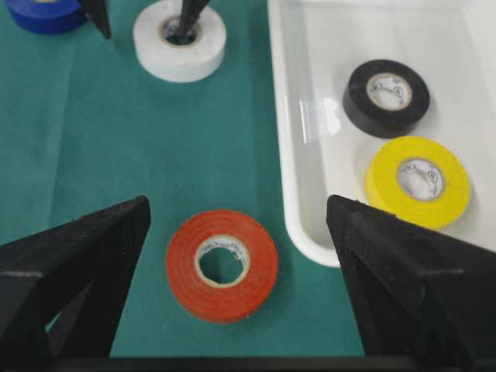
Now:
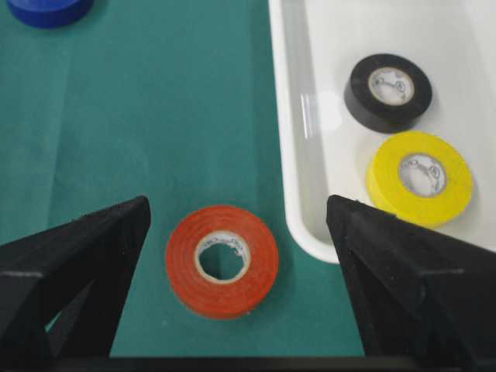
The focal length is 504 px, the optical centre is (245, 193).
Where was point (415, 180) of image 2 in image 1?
[414, 185]
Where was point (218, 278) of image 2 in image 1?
[218, 282]
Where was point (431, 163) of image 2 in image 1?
[429, 168]
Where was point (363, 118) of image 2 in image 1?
[361, 123]
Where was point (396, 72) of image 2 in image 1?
[394, 78]
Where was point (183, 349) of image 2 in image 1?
[183, 352]
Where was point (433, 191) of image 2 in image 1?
[431, 195]
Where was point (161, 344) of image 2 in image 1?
[161, 348]
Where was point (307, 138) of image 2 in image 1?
[306, 143]
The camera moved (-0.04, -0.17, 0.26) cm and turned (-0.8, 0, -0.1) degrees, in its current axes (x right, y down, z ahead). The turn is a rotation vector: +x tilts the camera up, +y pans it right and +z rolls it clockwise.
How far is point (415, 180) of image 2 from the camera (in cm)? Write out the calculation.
Match in image 1: (414, 185)
Lens distortion: small
Corrected for the turn = (414, 185) rotated by (0.8, 0, 0.1) degrees = (414, 178)
Parallax in y = 178 - 180 = -2 px, too small to triangulate
Estimated depth ≈ 37.7 cm
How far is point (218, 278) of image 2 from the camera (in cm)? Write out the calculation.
Match in image 1: (218, 282)
Lens distortion: small
Corrected for the turn = (218, 282) rotated by (0.8, 0, 0.1) degrees = (218, 275)
Parallax in y = 275 - 278 = -3 px, too small to triangulate
Estimated depth ≈ 33.3 cm
